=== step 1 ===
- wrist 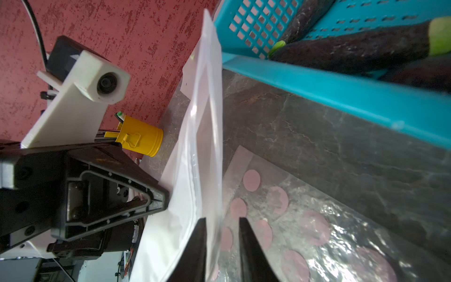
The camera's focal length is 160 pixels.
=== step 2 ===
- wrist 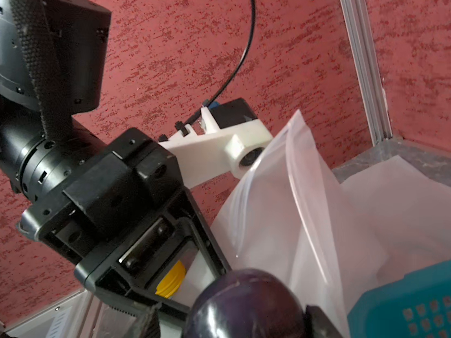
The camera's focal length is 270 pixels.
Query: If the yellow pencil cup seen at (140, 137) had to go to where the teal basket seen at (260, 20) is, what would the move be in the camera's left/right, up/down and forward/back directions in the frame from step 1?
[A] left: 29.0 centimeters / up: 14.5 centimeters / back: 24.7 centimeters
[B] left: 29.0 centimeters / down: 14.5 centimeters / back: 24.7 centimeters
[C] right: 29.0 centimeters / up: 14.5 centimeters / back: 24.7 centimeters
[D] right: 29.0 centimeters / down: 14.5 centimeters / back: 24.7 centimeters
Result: C
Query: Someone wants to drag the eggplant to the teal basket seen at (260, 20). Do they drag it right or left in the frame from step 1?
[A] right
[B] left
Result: B
